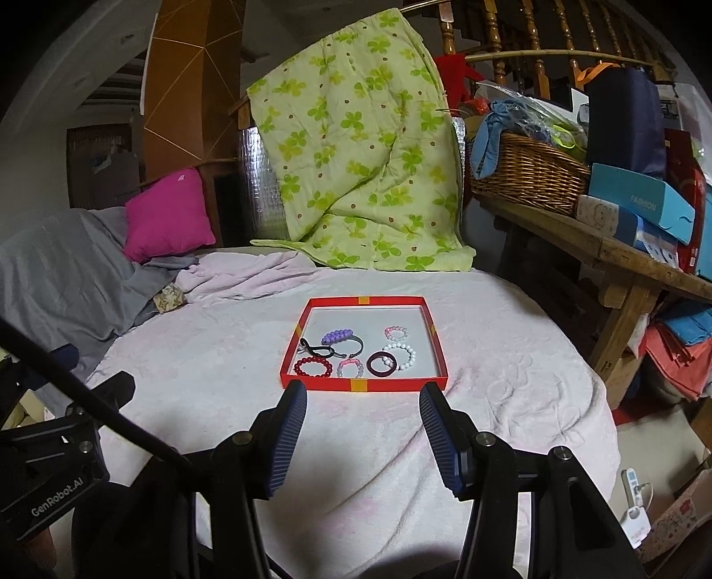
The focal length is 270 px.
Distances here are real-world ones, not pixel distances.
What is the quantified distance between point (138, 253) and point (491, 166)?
1221mm

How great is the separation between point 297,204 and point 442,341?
84.1cm

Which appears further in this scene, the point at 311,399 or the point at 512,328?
the point at 512,328

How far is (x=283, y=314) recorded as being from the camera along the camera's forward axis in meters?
0.641

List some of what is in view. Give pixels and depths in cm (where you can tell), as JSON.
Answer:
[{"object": "small pink bracelet", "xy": [350, 368]}, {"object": "red bead bracelet", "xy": [313, 366]}, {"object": "white bead bracelet", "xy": [399, 355]}, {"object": "red tray", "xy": [363, 385], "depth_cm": 41.0}, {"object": "pink bed cover", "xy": [512, 392], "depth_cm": 39.3}]

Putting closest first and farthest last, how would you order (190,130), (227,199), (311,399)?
(311,399) → (190,130) → (227,199)

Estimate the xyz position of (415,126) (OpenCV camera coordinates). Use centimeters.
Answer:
(21.8, -74.6, 88.6)

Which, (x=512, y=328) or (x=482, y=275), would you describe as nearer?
(x=512, y=328)

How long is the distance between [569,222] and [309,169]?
0.956m

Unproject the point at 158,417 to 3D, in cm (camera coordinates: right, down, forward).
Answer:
(-35.2, 18.0, 35.3)

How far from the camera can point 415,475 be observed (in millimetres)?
291

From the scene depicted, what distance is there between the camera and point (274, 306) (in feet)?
2.262

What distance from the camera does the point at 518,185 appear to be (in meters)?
0.651

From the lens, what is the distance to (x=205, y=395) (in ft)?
1.343

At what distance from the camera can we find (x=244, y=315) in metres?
0.645

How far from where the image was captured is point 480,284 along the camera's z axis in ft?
2.511

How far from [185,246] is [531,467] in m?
1.091

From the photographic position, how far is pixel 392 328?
0.554 metres
